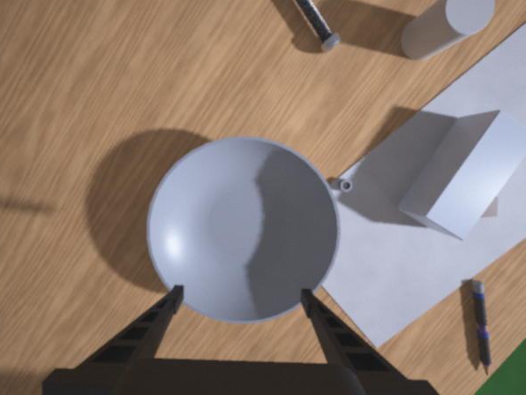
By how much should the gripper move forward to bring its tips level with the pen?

Roughly 4.8 inches.

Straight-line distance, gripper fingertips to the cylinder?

It measures 10.9 inches.

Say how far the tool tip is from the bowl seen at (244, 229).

Around 4.4 inches to the bowl.

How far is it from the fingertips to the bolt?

roughly 10.2 inches

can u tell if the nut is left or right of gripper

Confirmed: right.

